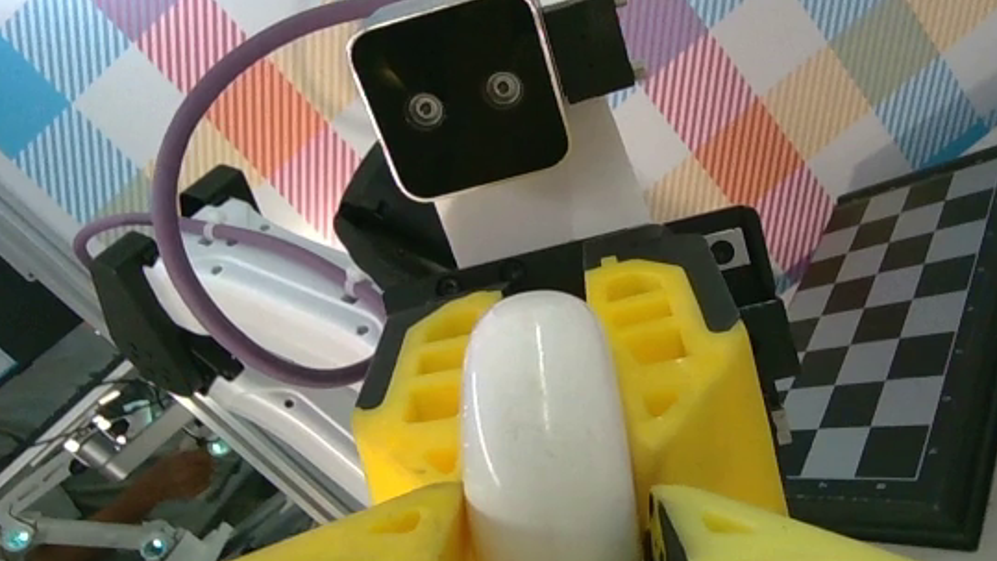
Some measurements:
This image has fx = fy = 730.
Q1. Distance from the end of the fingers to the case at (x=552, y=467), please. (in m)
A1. Around 0.016 metres

